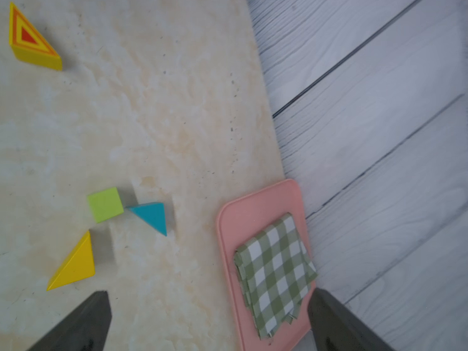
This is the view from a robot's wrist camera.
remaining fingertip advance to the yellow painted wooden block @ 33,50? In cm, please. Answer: 16.8 cm
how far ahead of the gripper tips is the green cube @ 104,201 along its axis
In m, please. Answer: 0.128 m
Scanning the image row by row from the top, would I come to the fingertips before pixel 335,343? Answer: yes
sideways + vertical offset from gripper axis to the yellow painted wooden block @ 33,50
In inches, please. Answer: left: 6.9 in; up: 3.8 in
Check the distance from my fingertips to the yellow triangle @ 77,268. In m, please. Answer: 0.182 m
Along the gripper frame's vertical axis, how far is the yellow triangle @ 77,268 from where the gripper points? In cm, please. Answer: down: 8.4 cm
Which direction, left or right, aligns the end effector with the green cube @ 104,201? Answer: left
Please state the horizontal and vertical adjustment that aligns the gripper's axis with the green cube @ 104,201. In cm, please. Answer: left: 11.8 cm; down: 3.8 cm
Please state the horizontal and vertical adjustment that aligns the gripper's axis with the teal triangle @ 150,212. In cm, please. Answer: left: 7.6 cm; down: 6.4 cm
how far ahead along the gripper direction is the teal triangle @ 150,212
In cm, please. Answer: 14.7 cm
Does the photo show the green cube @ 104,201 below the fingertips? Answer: no
